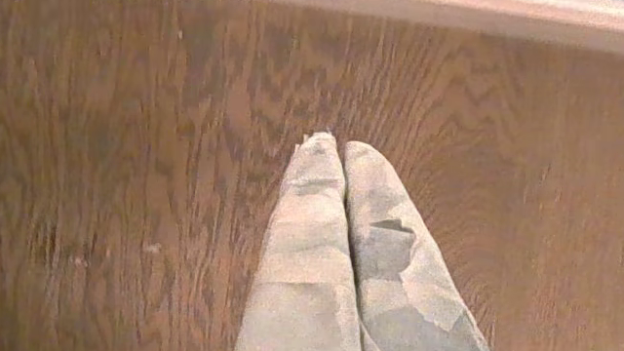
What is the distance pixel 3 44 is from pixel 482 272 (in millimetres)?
526

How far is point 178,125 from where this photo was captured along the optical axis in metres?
0.615

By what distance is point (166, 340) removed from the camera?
1.960 ft

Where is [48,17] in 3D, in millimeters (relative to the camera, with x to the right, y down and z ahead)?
(-263, -158, 612)

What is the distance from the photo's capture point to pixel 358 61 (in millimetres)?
632

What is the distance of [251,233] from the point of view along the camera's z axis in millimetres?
611

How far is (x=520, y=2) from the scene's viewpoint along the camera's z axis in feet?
2.014

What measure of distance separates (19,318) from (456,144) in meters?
0.462

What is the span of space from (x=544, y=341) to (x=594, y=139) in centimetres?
21.0

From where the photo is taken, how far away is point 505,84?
25.28 inches

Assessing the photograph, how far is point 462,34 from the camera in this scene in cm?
64.2

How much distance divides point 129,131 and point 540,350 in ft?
1.520

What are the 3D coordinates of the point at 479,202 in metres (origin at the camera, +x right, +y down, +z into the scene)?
(0.166, 0.027, 0.633)

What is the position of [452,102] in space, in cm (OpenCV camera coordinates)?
(14.0, -7.3, 63.6)

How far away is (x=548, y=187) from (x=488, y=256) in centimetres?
9.3

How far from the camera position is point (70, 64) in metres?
0.610

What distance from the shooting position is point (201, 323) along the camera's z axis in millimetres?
602

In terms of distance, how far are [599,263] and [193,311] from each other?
1.340 ft
